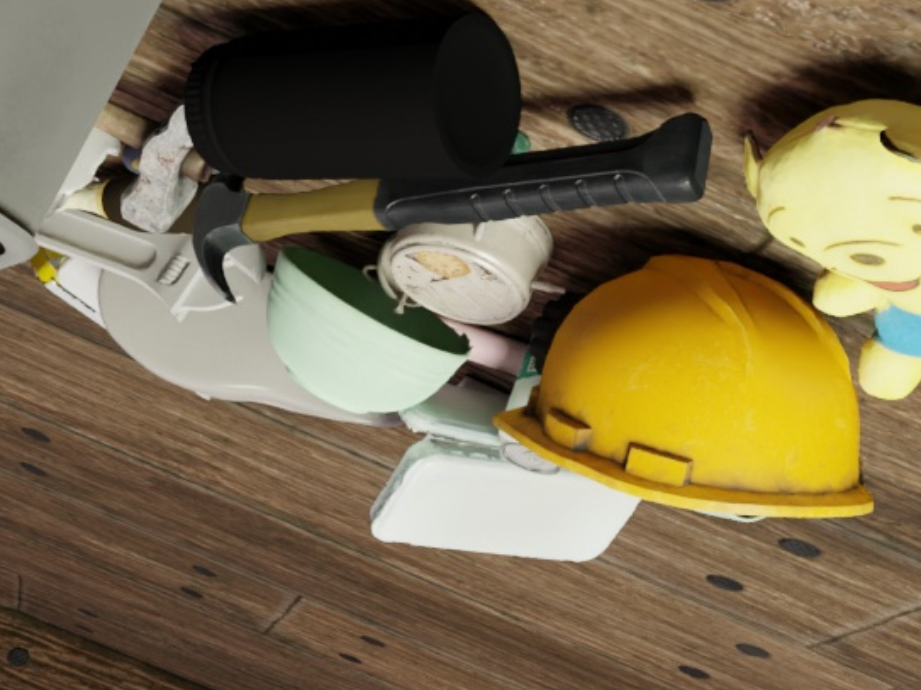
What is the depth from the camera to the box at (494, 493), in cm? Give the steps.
Edges: (392, 471), (640, 503)
Physical size across the view ≈ 18.8 cm
Size in the image = √((640 − 392)² + (503 − 471)²) = 250 px
Focal length ≈ 1560 px
Depth = focal length × physical size ÷ size in the image = 1560 × 18.8 ÷ 250 = 117.3 cm
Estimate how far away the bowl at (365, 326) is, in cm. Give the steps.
Edges: (274, 263), (453, 376)
Physical size across the view ≈ 14.7 cm
Size in the image = √((453 − 274)² + (376 − 263)²) = 212 px
Depth = focal length × physical size ÷ size in the image = 1560 × 14.7 ÷ 212 = 108.2 cm
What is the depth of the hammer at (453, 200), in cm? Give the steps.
Edges: (194, 246), (708, 171)
Physical size across the view ≈ 29.4 cm
Size in the image = √((708 − 194)² + (246 − 171)²) = 519 px
Depth = focal length × physical size ÷ size in the image = 1560 × 29.4 ÷ 519 = 88.4 cm
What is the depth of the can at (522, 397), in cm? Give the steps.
Edges: (528, 345), (550, 474)
Physical size across the view ≈ 9.3 cm
Size in the image = √((550 − 528)² + (474 − 345)²) = 131 px
Depth = focal length × physical size ÷ size in the image = 1560 × 9.3 ÷ 131 = 110.7 cm
